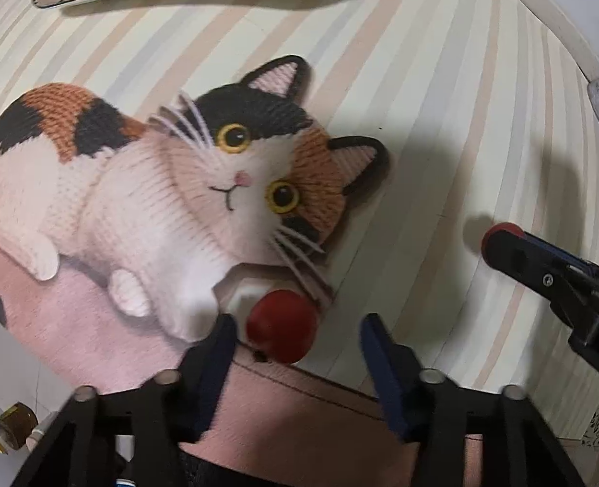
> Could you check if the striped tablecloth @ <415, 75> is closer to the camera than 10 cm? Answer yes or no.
No
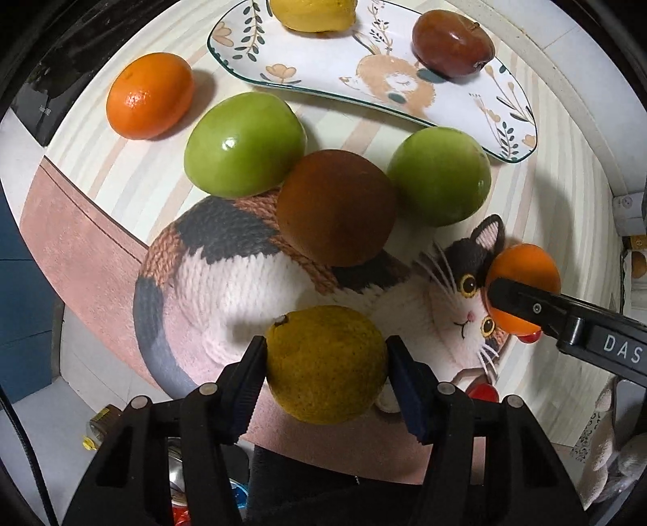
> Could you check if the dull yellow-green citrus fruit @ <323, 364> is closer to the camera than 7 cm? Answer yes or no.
No
